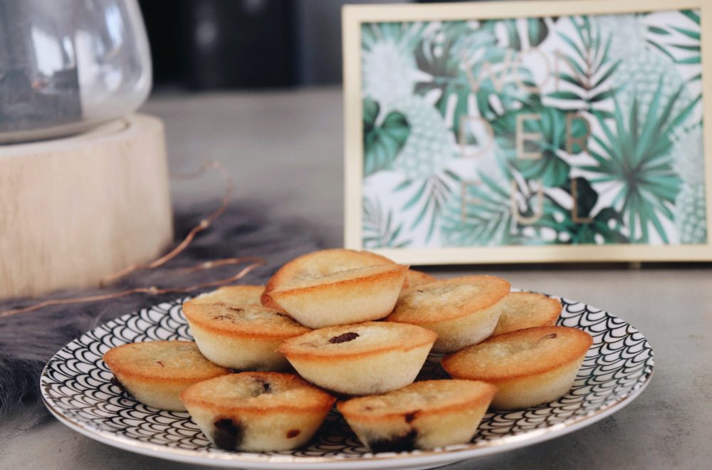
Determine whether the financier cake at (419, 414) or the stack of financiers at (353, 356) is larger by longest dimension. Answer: stack of financiers
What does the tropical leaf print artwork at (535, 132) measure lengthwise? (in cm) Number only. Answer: 20.6
